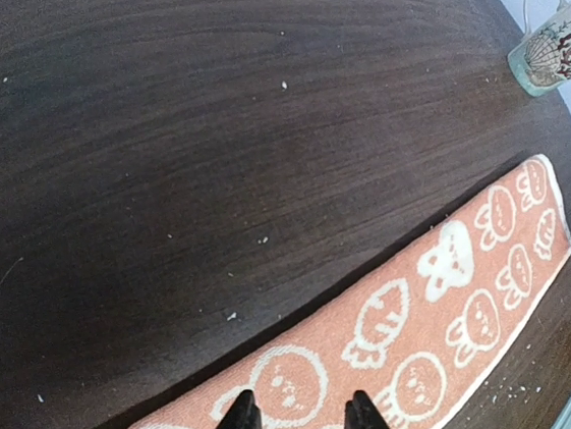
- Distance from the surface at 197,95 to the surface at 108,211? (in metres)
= 0.093
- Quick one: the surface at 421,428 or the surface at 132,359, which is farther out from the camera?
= surface at 421,428
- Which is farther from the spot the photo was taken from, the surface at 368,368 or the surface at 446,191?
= surface at 446,191
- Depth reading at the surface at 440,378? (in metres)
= 0.206
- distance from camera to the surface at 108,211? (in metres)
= 0.174
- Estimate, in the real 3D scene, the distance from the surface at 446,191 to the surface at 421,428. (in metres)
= 0.184
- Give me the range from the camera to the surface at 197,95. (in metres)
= 0.210
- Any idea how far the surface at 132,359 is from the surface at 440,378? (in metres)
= 0.200
